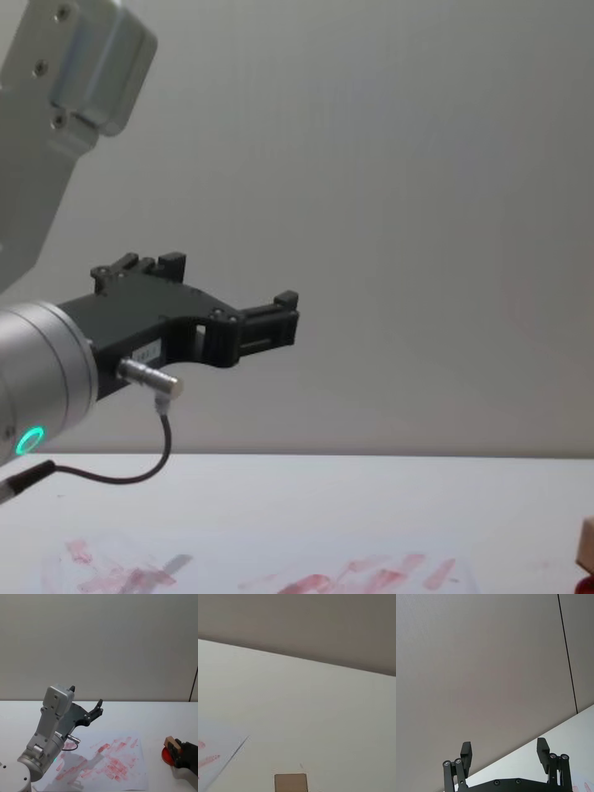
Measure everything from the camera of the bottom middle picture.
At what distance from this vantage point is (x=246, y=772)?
10.10 inches

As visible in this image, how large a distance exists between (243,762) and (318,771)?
63 millimetres

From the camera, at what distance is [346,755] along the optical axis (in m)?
0.274

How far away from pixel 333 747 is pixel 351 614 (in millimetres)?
150

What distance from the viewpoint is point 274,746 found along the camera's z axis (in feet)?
0.922

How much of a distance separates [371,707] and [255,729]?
117 millimetres

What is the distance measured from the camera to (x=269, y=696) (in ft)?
1.113

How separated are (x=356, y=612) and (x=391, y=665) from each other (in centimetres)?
7.0

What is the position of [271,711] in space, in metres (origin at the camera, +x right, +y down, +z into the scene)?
(-0.025, 0.018, 0.319)

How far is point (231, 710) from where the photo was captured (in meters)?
0.320

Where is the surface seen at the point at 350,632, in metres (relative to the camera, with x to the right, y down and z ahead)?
(0.058, -0.066, 0.364)

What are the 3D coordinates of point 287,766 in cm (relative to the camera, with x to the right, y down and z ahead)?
(-0.8, 6.1, 26.3)

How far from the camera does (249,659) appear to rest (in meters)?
0.400

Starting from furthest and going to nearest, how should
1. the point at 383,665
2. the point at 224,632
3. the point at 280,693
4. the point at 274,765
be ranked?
1. the point at 224,632
2. the point at 383,665
3. the point at 280,693
4. the point at 274,765

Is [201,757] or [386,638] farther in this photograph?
[386,638]

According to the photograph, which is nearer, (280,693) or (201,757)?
(201,757)

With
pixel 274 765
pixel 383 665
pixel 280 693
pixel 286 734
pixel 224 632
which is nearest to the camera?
pixel 274 765

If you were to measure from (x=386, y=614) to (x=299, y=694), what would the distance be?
0.119 meters

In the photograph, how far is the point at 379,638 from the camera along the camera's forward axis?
0.355m

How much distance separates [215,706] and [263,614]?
0.436ft

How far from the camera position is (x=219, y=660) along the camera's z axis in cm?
39.7

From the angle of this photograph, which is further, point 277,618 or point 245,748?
point 277,618

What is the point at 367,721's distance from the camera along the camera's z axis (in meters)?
0.306
